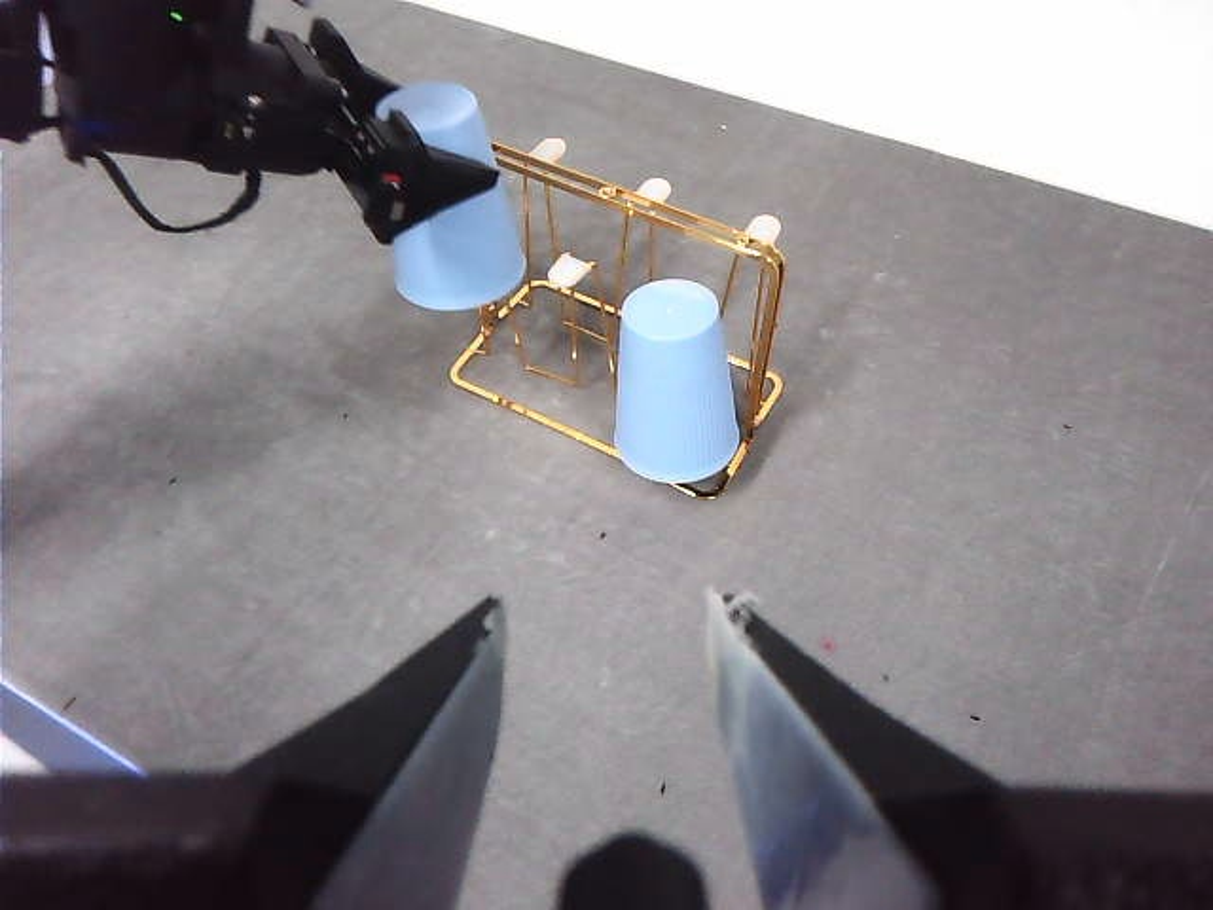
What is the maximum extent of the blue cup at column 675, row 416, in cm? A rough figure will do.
about 13 cm
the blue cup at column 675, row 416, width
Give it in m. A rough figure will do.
about 0.07 m
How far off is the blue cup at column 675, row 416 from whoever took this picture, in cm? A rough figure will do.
about 50 cm
